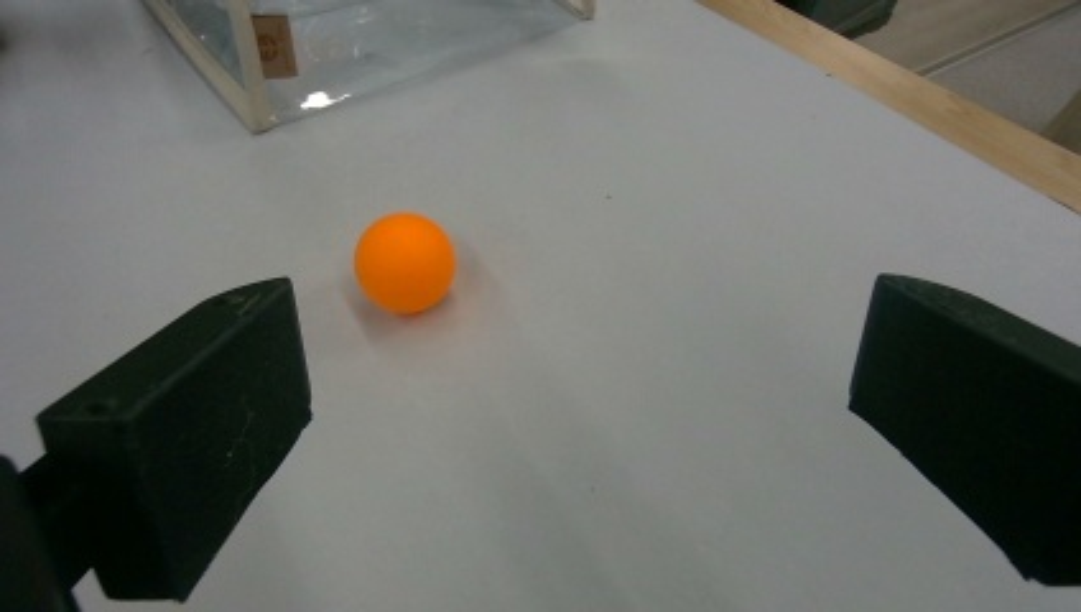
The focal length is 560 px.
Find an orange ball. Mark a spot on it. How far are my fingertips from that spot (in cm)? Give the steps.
Where the fingertips would meet: at (582, 348), depth ≈ 11.2 cm
Orange ball: at (404, 258), depth ≈ 20.9 cm
Forward = object depth - fingertip depth = 20.9 - 11.2 = 9.7 cm
Right of the fingertips ≈ -6.0 cm
Down from the fingertips ≈ -2.7 cm
Total distance = sqrt(forward^2 + right^2 + down^2) = sqrt(9.7^2 + (-6.0)^2 + (-2.7)^2) = 11.7 cm
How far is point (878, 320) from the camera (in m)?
0.082
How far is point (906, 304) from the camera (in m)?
0.078
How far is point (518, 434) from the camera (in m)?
0.202
